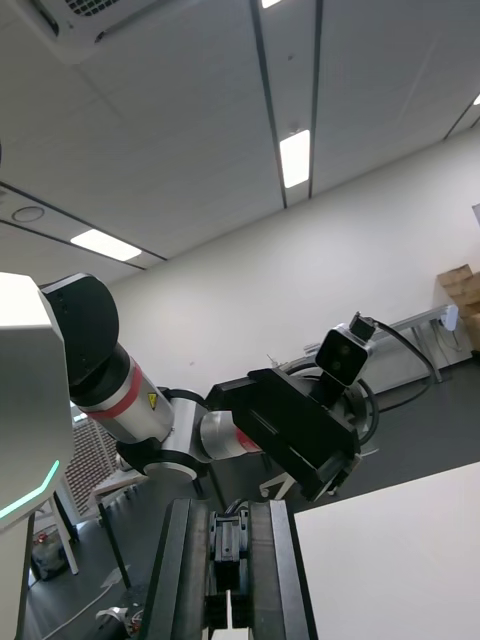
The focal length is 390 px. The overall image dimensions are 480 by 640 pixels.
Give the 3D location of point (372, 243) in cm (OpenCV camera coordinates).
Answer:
(165.2, -93.0, 469.5)

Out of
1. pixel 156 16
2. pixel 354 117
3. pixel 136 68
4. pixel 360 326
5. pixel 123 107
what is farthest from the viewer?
pixel 354 117

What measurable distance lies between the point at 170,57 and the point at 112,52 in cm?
31.5

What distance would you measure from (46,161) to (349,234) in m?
3.430

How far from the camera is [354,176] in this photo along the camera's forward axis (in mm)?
4720

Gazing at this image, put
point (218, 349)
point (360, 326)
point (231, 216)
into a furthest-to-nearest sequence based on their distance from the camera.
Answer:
point (218, 349) > point (231, 216) > point (360, 326)

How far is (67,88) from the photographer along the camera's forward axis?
2.046m

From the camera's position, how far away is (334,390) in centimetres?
37.3

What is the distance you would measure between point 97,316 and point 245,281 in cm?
468.4

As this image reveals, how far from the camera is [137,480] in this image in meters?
2.421

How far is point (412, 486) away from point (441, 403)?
318.6cm

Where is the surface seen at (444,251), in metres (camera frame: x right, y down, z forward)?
(2.421, -0.803, 4.500)

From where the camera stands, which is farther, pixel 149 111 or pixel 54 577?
pixel 54 577

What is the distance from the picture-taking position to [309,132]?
11.018ft

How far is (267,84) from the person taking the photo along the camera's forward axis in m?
2.562

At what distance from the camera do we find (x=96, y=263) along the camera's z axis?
4.652m

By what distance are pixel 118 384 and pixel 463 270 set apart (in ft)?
15.566

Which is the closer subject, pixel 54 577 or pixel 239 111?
pixel 239 111

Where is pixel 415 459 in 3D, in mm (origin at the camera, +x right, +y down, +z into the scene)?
(1317, 1008, 2839)

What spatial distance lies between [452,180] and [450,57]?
1810 millimetres

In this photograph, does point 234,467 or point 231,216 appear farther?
point 231,216

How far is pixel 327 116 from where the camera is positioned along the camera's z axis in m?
3.216

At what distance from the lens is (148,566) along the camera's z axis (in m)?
2.587
